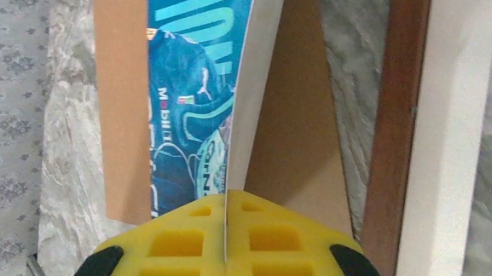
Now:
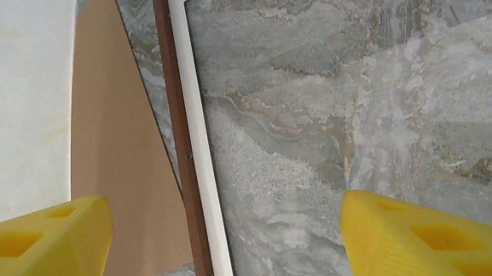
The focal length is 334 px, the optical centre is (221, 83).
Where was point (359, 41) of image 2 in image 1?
out of view
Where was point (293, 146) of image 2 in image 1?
out of view
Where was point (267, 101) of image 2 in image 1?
out of view
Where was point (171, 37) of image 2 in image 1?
out of view
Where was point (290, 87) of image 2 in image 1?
out of view
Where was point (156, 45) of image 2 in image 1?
out of view
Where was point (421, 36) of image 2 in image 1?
out of view
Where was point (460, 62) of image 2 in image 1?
out of view
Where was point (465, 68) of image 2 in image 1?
out of view
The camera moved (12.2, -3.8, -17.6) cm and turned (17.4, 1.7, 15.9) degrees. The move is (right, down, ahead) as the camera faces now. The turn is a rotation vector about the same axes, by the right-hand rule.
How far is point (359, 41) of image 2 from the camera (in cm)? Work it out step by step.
Same point in image 1: out of view, so can't triangulate
Estimated depth: about 22.4 cm
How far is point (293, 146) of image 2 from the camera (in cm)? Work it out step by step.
Same point in image 1: out of view, so can't triangulate
Estimated depth: about 25.7 cm
